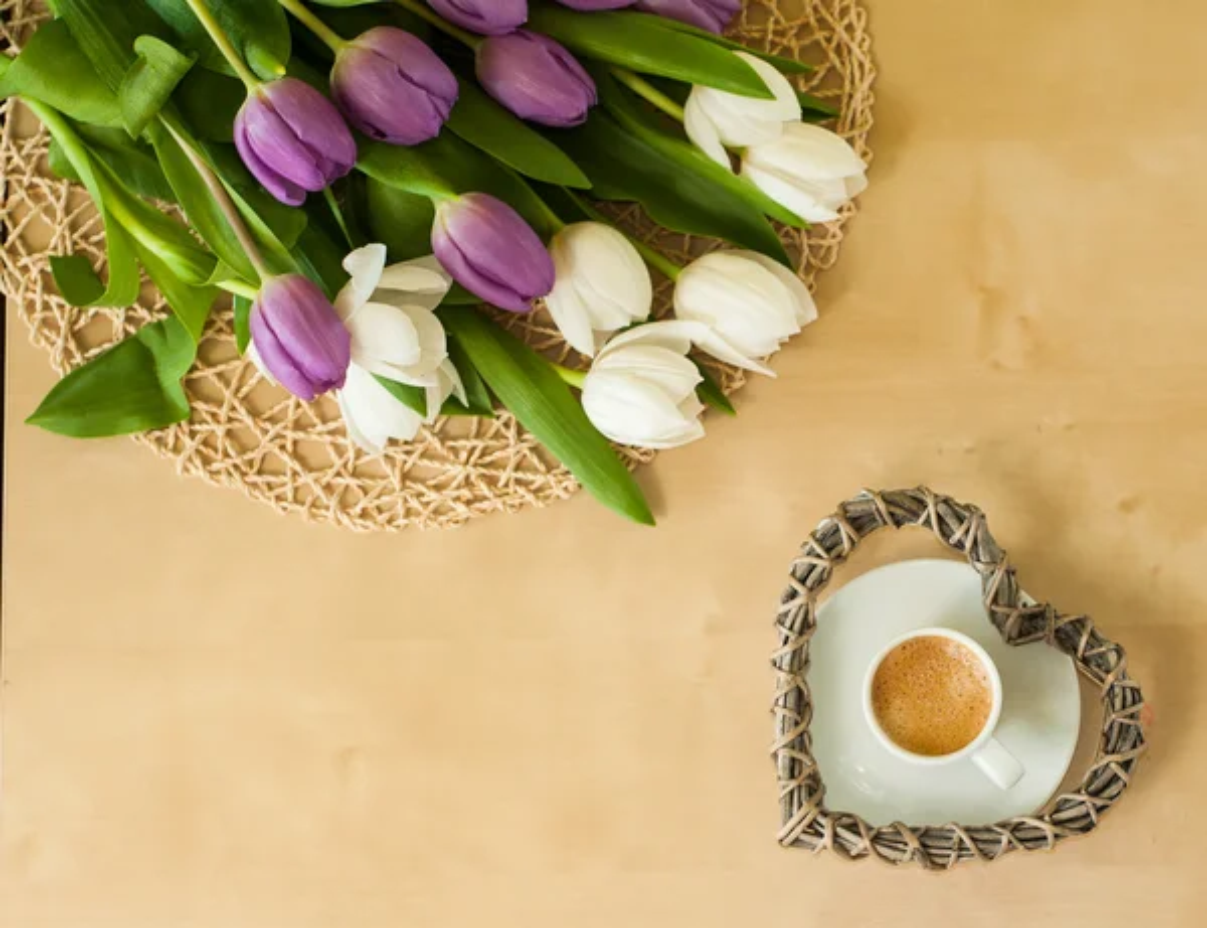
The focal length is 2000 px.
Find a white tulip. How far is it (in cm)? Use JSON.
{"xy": [393, 345], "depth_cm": 79.6}
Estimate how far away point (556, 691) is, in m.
0.903
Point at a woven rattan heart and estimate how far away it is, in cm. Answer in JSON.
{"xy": [1010, 625], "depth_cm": 86.0}
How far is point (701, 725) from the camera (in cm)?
90.2
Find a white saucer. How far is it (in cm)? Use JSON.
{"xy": [894, 776], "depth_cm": 88.2}
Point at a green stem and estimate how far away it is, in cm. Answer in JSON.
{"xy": [222, 202], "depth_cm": 80.6}
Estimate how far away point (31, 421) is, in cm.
89.0
